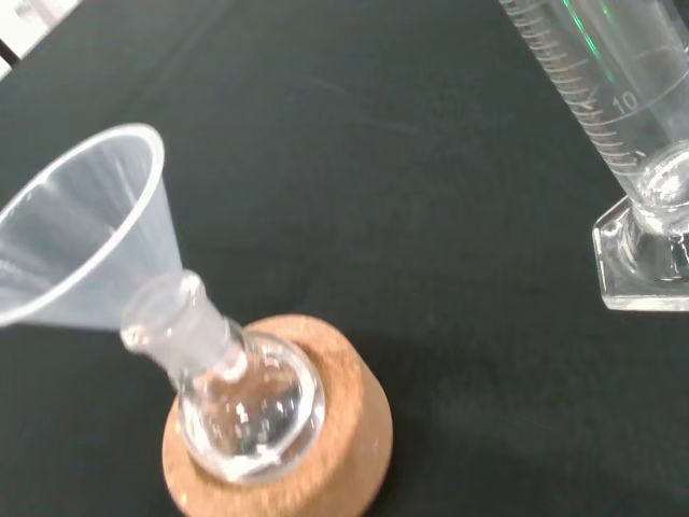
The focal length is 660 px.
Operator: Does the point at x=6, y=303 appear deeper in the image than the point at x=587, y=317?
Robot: no
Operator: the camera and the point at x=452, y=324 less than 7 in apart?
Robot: no
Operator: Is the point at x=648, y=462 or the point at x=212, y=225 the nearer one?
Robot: the point at x=648, y=462
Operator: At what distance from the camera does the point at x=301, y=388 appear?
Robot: 8.7 in
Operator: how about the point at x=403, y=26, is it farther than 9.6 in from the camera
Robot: yes
